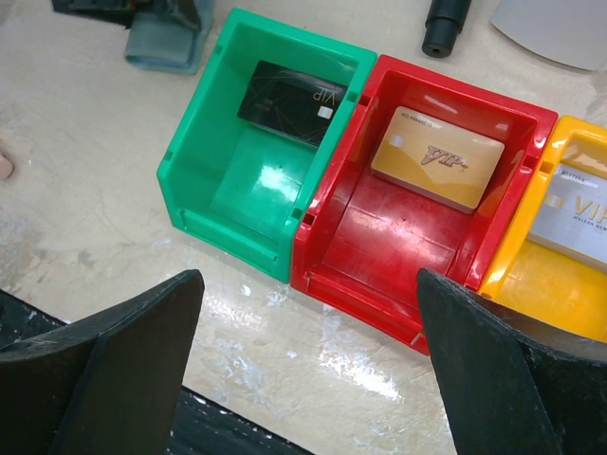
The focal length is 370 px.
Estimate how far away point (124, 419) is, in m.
0.089
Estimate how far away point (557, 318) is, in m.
0.285
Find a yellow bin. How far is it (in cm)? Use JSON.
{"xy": [534, 280], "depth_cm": 29.0}
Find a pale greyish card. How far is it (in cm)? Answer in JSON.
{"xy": [570, 225], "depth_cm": 26.3}
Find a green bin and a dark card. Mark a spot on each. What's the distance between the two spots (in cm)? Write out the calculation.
Green bin: at (239, 182), depth ≈ 35.3 cm
Dark card: at (294, 103), depth ≈ 31.4 cm
Offset across the image ≈ 8.1 cm
Depth offset = 35.3 - 31.4 = 3.9 cm
Distance = √(offset across the image² + depth offset²) = √(8.1² + 3.9²) = 9.0 cm
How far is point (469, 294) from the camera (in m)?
0.113
